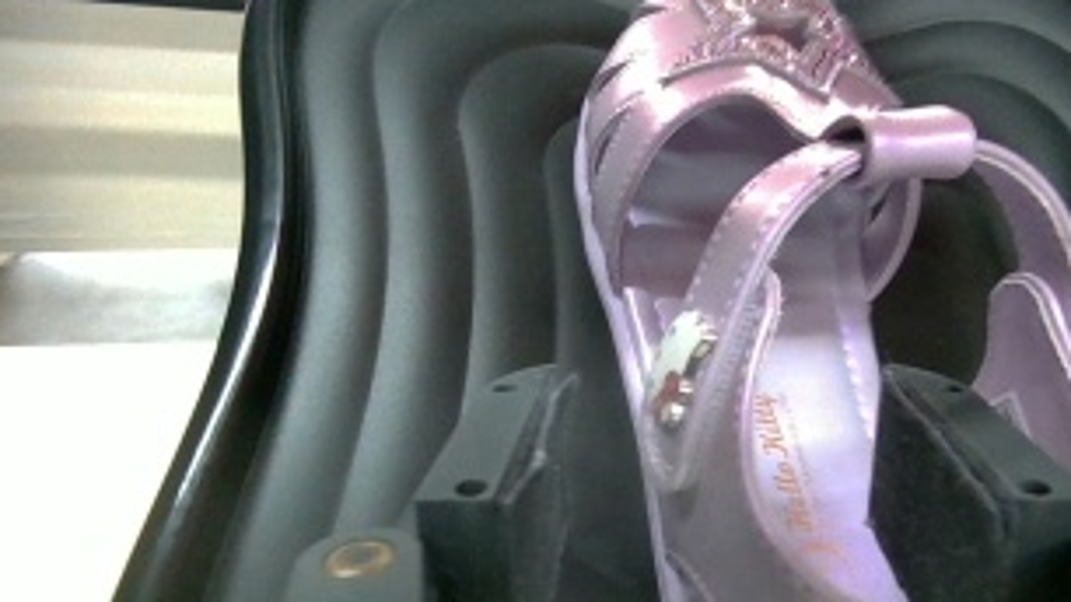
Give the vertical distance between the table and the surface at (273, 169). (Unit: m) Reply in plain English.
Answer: Relative to the table, the height of the surface at (273, 169) is 0.167 m.
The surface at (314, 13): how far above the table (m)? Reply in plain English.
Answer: Measured up from the table, the surface at (314, 13) is at 0.192 m.
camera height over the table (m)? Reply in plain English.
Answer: The camera is 0.231 m above the table.
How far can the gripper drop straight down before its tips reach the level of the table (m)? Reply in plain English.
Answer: To bring its tips level with the table, the hand must descend 0.163 m.
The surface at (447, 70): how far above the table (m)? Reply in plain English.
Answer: Measured up from the table, the surface at (447, 70) is at 0.183 m.
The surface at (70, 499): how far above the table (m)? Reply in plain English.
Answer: The surface at (70, 499) is 0.000 m above the table.
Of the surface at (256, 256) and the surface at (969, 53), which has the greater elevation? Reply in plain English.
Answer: The one that's higher is the surface at (969, 53).
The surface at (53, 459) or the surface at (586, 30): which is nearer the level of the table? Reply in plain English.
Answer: Of the surface at (53, 459) and the surface at (586, 30), the surface at (53, 459) is lower.
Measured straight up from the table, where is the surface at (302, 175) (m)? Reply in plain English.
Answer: The surface at (302, 175) is 0.165 m above the table.
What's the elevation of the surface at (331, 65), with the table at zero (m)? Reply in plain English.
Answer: The surface at (331, 65) is 0.182 m above the table.
